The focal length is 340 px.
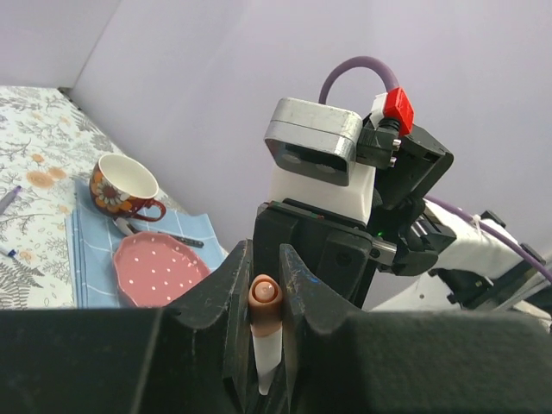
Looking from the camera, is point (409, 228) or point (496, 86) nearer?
point (409, 228)

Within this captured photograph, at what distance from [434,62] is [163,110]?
58.4cm

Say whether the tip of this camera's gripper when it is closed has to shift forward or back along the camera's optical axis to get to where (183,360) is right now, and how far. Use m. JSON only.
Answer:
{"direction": "back", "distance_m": 0.104}

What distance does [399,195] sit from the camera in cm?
23.3

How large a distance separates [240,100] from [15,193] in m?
0.453

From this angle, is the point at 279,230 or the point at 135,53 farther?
the point at 135,53

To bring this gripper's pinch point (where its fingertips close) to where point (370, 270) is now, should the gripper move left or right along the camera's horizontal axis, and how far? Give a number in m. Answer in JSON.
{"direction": "right", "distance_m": 0.058}

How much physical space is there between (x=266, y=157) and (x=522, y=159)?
50.9cm

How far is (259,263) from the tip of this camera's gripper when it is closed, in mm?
36

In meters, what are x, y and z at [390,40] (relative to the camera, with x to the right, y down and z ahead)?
(0.233, -0.327, 0.646)

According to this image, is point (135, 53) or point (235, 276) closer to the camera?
point (235, 276)

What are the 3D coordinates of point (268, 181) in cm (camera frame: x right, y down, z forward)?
(-0.1, -6.5, 77.6)

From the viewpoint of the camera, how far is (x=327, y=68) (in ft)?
2.248

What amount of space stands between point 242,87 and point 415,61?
1.151 ft

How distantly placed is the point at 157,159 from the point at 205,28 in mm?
315

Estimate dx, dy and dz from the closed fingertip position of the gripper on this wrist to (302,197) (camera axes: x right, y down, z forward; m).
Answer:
(0.020, -0.025, 0.042)

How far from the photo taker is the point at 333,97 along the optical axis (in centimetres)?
69.1

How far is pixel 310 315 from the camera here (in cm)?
7.3

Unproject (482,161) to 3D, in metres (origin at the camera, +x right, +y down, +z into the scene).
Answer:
(0.423, -0.096, 0.664)

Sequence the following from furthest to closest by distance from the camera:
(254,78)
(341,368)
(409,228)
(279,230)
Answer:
1. (254,78)
2. (409,228)
3. (279,230)
4. (341,368)

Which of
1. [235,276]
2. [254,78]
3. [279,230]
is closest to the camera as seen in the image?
[235,276]

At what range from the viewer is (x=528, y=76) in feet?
1.992

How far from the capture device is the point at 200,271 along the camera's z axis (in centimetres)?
65.1

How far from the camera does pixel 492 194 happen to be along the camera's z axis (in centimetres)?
67.6

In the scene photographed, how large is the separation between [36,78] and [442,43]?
837 millimetres

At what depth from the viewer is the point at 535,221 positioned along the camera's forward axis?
672 mm

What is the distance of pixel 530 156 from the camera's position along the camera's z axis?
642 millimetres
